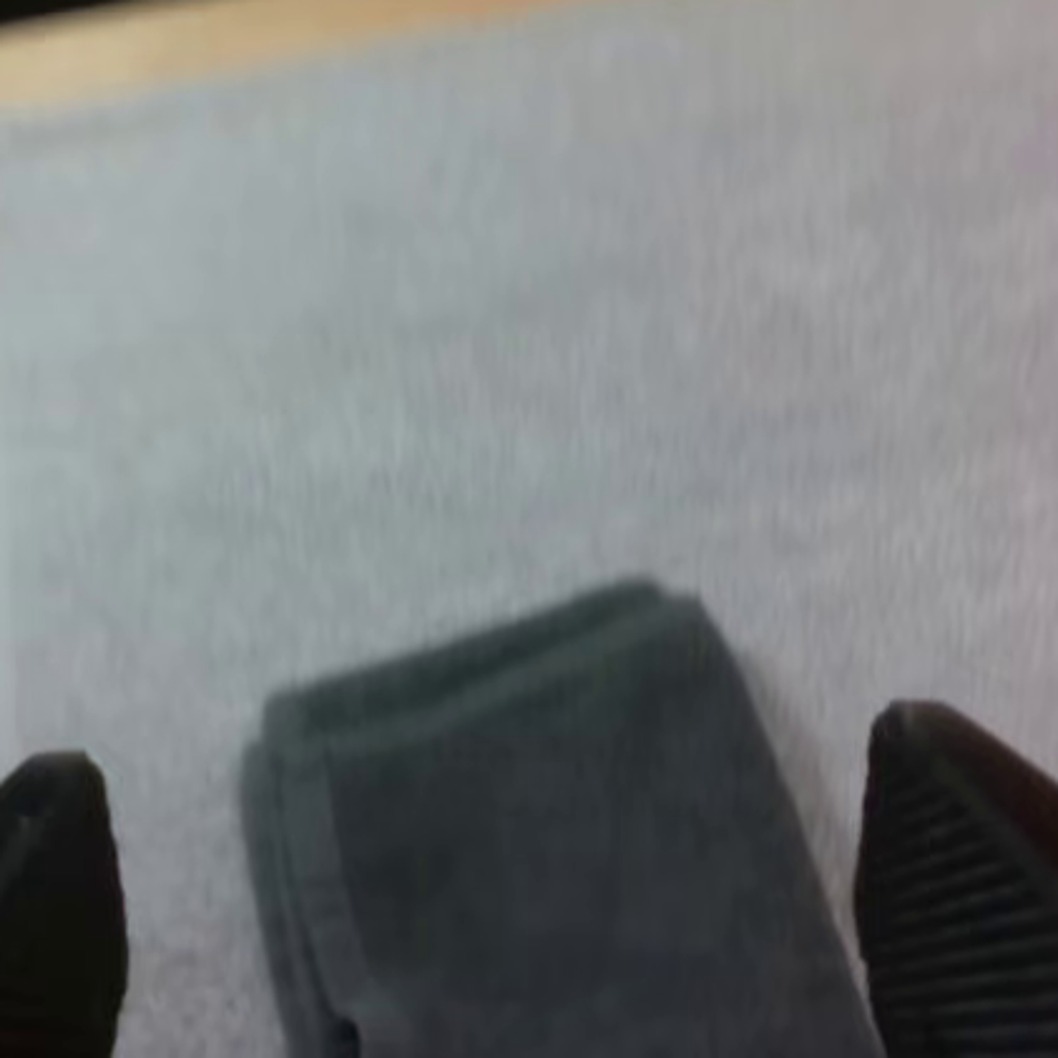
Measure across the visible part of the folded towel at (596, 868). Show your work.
Physical span ≈ 15.5 cm
Edges: (276, 973), (792, 805)
Span in the image = √((792 - 276)² + (973 - 805)²) = 543 px
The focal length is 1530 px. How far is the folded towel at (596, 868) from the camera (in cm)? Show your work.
Depth = focal length × physical span / span in the image = 1530 × 15.5 / 543 = 43.7 cm
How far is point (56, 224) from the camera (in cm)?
62.5
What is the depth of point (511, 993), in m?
0.417
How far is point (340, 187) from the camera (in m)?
0.609
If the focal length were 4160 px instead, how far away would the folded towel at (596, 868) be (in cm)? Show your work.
Depth = focal length × physical span / span in the image = 4160 × 15.5 / 543 = 118.7 cm
